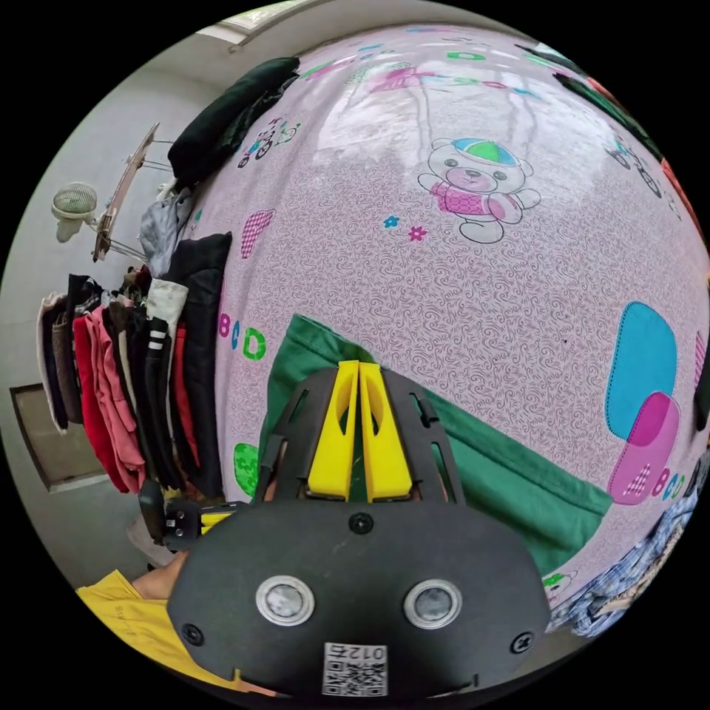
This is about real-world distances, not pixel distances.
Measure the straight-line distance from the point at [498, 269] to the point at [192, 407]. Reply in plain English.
Going straight from the point at [498, 269] to the point at [192, 407] covers 0.579 m.

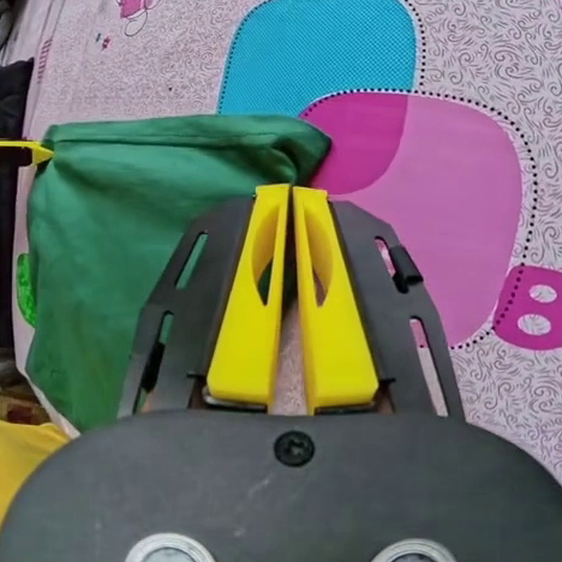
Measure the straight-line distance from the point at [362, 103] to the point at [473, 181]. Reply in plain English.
Going straight from the point at [362, 103] to the point at [473, 181] covers 0.081 m.

